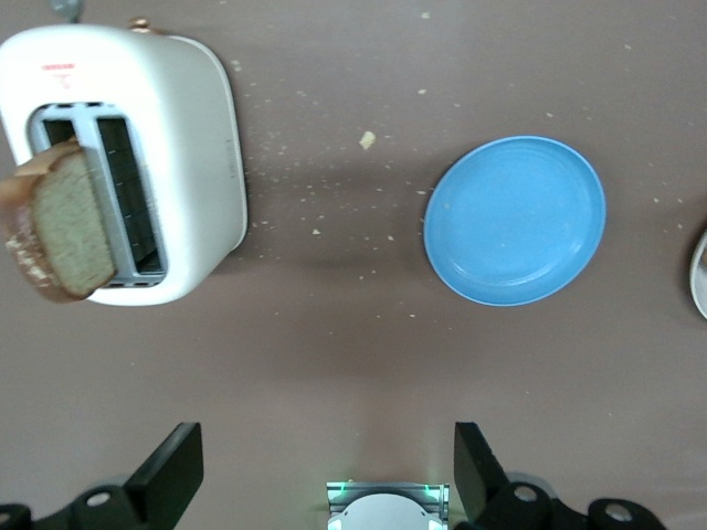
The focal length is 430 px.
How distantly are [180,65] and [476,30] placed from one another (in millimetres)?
281

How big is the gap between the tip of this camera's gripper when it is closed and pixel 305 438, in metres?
0.53

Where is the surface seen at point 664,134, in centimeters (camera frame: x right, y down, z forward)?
(32.7, -14.5, 45.2)

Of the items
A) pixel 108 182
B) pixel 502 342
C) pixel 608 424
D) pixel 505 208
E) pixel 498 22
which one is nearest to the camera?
pixel 108 182

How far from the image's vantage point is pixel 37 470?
0.70m

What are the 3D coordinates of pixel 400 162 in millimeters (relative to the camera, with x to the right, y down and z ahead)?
(48, -119, 475)

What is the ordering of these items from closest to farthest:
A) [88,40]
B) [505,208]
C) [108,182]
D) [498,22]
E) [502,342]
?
[88,40] → [108,182] → [498,22] → [505,208] → [502,342]

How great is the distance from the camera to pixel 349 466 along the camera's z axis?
2.189 feet

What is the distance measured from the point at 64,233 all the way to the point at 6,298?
1.231ft

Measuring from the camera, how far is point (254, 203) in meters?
0.50

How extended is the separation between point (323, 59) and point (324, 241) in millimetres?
199

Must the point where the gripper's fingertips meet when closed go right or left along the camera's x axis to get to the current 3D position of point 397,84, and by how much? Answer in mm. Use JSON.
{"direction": "right", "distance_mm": 52}

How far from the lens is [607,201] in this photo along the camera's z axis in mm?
483

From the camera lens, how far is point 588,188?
463mm

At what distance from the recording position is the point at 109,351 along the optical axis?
596mm

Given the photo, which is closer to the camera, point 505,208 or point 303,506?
point 505,208

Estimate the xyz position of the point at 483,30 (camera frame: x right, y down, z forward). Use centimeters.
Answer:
(12.5, -23.7, 42.0)

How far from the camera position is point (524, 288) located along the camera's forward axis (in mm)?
518

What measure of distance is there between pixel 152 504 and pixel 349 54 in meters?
0.43

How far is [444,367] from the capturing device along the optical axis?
58.2 centimetres

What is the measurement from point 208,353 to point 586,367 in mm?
515

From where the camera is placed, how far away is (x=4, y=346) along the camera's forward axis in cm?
60.0

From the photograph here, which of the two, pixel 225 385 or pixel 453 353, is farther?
pixel 225 385

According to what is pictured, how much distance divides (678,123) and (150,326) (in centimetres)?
67.2

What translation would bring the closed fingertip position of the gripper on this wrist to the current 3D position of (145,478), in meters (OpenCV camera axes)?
(-0.047, -0.006, -0.050)

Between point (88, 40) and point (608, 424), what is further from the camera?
point (608, 424)

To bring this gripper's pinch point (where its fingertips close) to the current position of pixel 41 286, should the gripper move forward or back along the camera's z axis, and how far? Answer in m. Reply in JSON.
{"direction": "forward", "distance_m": 0.131}
